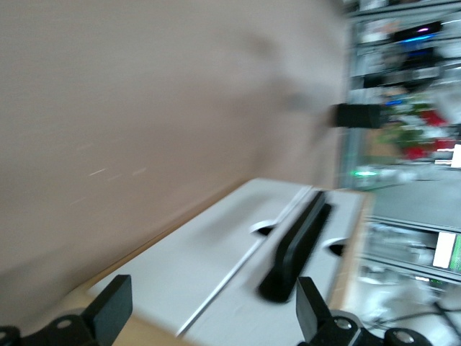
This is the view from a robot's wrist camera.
how far r the fingers from the top drawer located at [216, 253]
1: 5.1 in
2: 9.3 in

1

